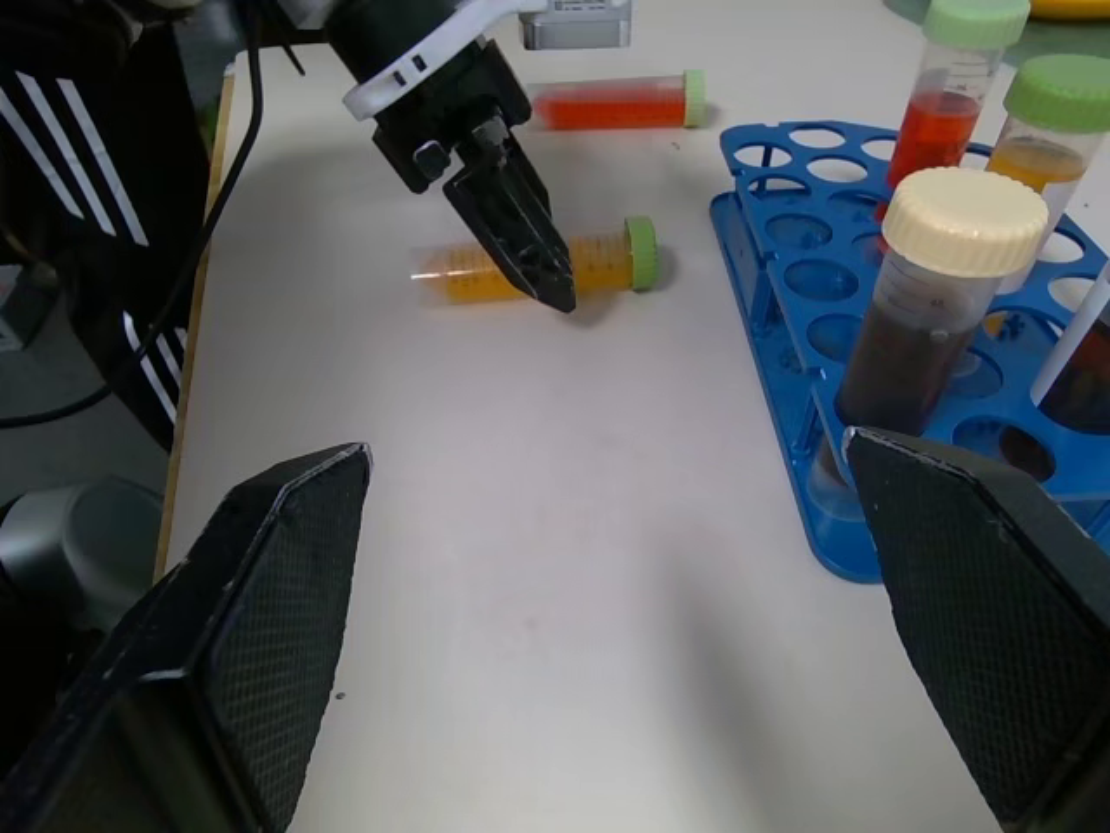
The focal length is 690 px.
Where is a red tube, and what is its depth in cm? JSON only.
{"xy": [609, 106], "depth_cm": 44.3}
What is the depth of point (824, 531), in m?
0.231
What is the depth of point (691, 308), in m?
0.325
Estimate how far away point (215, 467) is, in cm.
27.6
